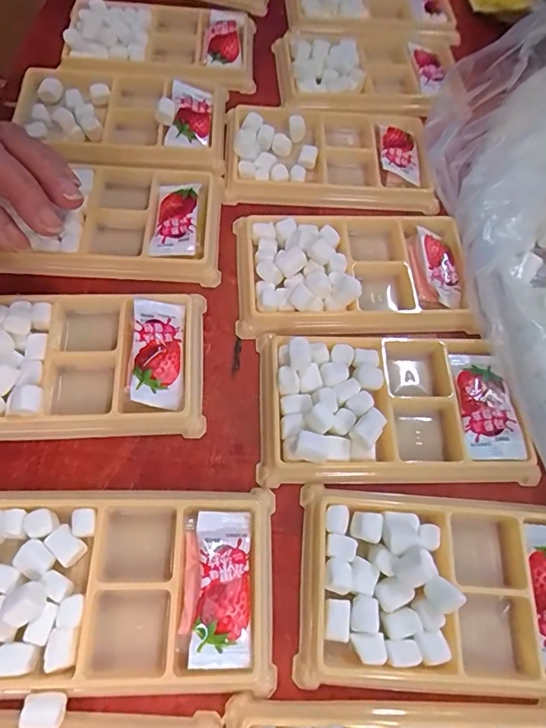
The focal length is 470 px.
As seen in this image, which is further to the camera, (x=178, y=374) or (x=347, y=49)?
(x=347, y=49)

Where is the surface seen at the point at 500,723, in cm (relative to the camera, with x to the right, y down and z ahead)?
(8.8, 14.0, 18.1)

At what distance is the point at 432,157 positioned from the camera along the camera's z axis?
0.968 feet

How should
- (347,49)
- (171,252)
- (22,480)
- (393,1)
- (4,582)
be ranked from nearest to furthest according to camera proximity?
(4,582), (22,480), (171,252), (347,49), (393,1)

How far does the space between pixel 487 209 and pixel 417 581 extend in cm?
20.8

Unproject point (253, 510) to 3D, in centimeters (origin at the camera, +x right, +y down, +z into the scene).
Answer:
(-0.9, 6.7, 21.2)

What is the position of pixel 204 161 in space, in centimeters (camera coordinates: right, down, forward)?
(-4.3, -12.8, 29.4)

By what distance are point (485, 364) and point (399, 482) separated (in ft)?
0.27

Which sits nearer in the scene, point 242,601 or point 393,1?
point 242,601

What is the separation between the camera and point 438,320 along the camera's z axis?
26.0cm

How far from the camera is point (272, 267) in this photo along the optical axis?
0.841ft

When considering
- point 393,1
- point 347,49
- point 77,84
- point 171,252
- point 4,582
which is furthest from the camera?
point 393,1

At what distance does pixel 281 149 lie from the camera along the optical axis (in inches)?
12.02

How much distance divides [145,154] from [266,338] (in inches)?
5.79

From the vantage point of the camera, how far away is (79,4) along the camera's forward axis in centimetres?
33.9

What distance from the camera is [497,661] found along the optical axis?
202mm

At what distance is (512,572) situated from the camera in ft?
0.69

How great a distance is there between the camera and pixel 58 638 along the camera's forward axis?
0.18m

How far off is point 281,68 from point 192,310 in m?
0.21

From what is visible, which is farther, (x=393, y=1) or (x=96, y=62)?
(x=393, y=1)

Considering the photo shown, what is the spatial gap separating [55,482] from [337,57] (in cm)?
33.7

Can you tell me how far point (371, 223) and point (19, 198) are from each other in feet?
0.63

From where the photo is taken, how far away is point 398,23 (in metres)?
0.35
